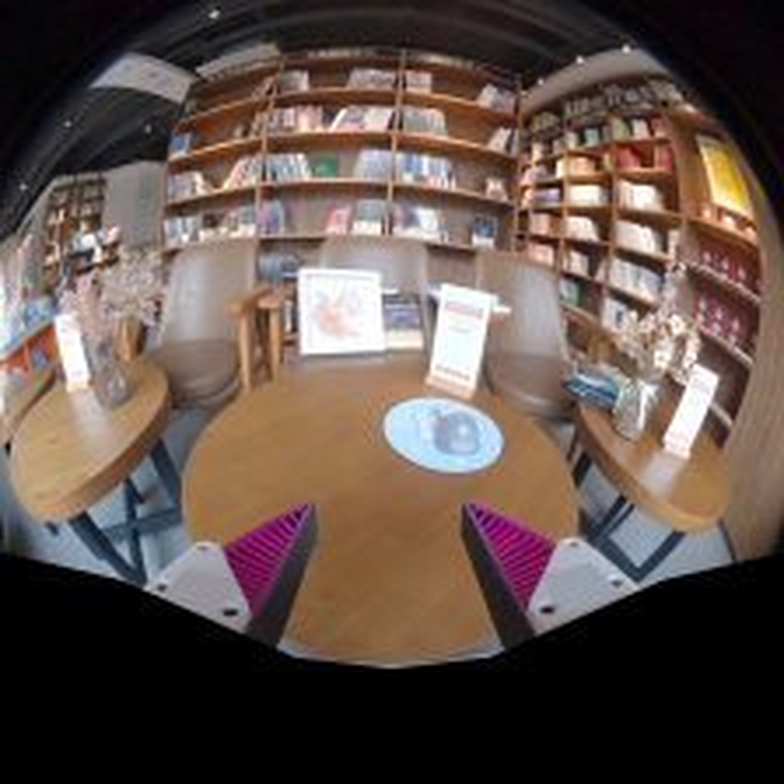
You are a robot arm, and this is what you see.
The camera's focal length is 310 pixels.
Tell me the width of the white sign at column 460, row 330 in the real world. Use centimeters.
9.3cm.

